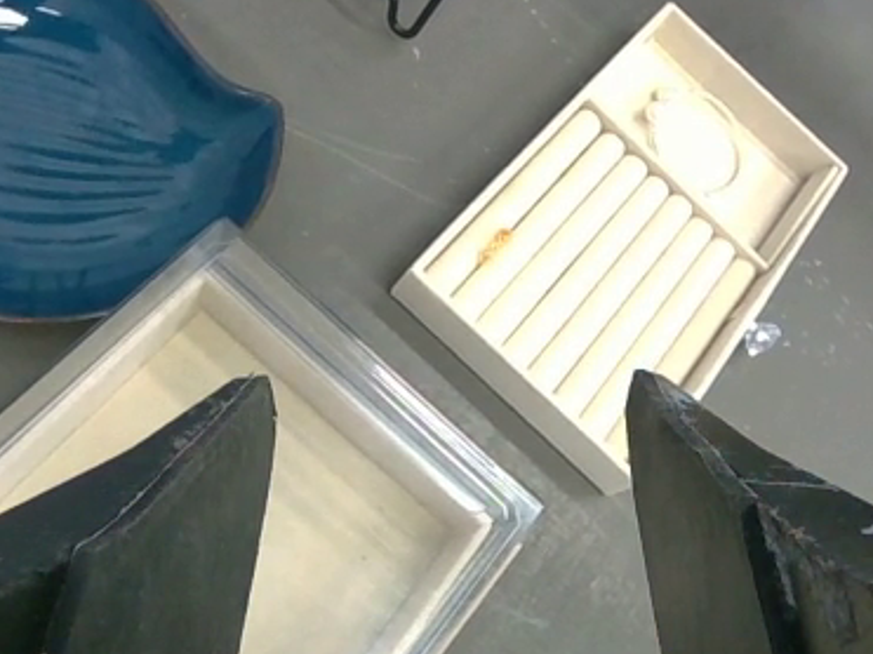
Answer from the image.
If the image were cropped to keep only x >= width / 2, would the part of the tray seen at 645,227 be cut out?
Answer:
No
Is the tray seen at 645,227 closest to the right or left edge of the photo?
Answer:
Right
